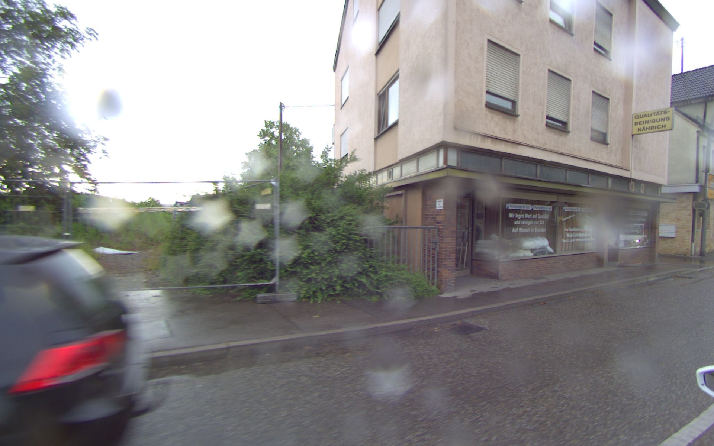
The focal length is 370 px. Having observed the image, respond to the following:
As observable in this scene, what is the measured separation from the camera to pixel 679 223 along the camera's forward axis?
19.2 m

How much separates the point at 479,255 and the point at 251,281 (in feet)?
19.4

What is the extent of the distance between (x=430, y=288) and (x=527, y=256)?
13.1 ft

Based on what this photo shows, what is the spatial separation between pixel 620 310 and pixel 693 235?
19.0m

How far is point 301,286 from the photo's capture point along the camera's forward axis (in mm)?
6798

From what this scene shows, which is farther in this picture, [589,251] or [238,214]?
[589,251]

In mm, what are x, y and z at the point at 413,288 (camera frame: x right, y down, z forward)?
(1075, 1218, 7330)

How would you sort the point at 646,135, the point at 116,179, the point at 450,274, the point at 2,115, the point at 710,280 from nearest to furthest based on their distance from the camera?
1. the point at 116,179
2. the point at 450,274
3. the point at 2,115
4. the point at 710,280
5. the point at 646,135

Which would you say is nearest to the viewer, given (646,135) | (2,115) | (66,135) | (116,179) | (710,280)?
(116,179)

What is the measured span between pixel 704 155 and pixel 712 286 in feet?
52.4

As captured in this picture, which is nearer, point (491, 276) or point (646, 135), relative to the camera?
point (491, 276)

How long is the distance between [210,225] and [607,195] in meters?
14.0

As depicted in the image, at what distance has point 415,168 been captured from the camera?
8.99 m

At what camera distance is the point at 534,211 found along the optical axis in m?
11.6

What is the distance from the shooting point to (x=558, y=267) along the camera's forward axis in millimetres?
11248

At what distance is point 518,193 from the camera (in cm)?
971

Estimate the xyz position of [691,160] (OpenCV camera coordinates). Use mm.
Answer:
(17171, -3220, 18928)

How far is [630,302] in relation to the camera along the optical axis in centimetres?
723

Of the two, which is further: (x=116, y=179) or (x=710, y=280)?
(x=710, y=280)

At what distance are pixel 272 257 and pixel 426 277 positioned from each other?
3.09 metres

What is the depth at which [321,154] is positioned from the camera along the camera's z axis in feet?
28.9

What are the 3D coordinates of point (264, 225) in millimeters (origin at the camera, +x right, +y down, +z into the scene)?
(-1851, -9, 7084)

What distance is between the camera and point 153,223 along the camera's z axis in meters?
25.1
